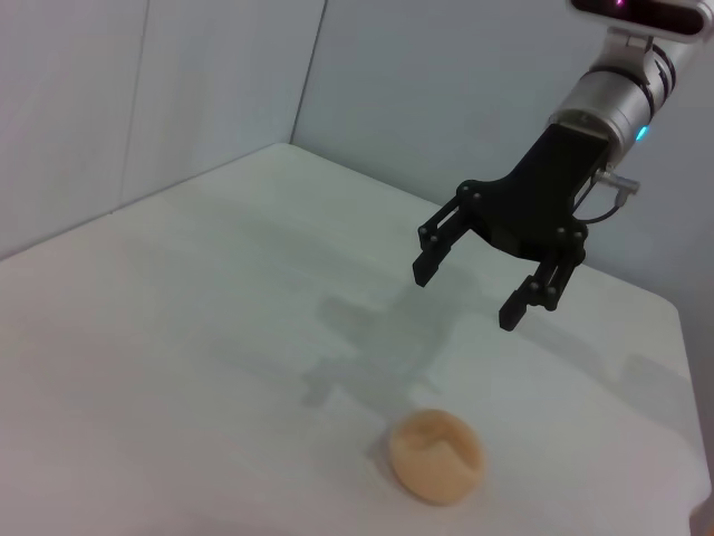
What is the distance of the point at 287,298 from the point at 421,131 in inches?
15.67

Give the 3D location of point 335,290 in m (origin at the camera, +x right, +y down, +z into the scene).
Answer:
(-0.014, 0.019, 0.657)

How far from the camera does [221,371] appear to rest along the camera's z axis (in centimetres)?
50.5

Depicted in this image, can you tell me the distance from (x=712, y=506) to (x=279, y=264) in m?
0.426

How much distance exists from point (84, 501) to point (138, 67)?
0.377 m

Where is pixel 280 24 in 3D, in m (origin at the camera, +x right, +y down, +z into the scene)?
(-0.081, -0.291, 0.805)

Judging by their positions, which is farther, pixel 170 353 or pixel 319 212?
pixel 319 212

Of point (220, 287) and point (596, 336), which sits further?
point (596, 336)

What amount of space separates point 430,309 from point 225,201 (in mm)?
259

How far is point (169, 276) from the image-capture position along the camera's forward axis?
0.594 metres

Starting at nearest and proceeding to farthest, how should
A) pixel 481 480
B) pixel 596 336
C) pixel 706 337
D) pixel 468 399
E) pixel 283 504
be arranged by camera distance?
pixel 283 504, pixel 481 480, pixel 468 399, pixel 596 336, pixel 706 337

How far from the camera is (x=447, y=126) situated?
90.1 cm

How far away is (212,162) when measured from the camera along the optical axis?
80.7cm

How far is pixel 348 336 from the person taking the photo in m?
0.595

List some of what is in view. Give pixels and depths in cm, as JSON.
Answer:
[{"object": "egg yolk pastry", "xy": [437, 453], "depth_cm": 47.7}]

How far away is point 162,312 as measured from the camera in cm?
54.8

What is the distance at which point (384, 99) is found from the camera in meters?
0.922

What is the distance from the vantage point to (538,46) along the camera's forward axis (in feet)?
2.694
